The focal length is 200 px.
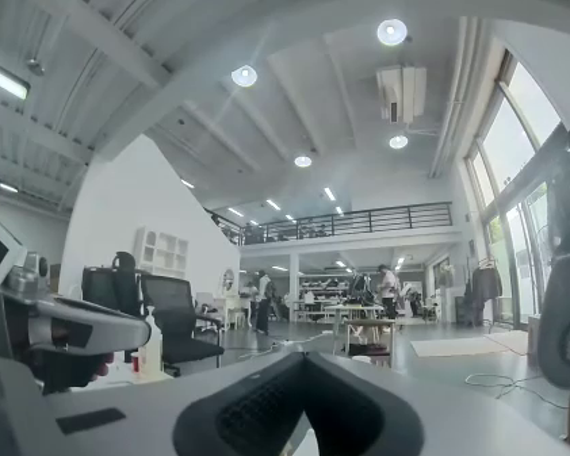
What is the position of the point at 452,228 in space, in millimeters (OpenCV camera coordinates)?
(4480, -104, 4455)

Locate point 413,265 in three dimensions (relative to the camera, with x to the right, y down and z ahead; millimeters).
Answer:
(4124, 1161, 5720)

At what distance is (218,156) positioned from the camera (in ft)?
22.837

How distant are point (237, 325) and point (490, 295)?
18.516 ft

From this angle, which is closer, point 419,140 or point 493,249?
point 493,249

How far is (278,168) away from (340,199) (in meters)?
2.565

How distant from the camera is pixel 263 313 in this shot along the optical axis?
165.72 inches

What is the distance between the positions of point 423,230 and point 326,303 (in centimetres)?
350.0

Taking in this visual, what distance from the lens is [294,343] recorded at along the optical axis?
10.684 feet

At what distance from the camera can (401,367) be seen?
1.762 m

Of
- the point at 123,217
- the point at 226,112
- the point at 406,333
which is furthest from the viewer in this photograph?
the point at 226,112

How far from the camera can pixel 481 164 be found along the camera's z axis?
3.418 metres

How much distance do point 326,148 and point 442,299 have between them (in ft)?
19.314

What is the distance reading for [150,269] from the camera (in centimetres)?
314.4

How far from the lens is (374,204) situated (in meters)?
5.884

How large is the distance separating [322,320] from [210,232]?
4083mm

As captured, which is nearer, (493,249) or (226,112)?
(493,249)

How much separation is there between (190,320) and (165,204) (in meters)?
2.856

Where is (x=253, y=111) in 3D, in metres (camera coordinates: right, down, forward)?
(-0.924, -3.310, 5.524)

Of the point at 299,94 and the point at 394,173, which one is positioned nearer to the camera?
the point at 299,94

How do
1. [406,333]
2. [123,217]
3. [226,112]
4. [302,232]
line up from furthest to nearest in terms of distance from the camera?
[302,232] > [226,112] > [406,333] > [123,217]

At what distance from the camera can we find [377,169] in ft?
19.904

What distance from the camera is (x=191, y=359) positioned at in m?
1.188
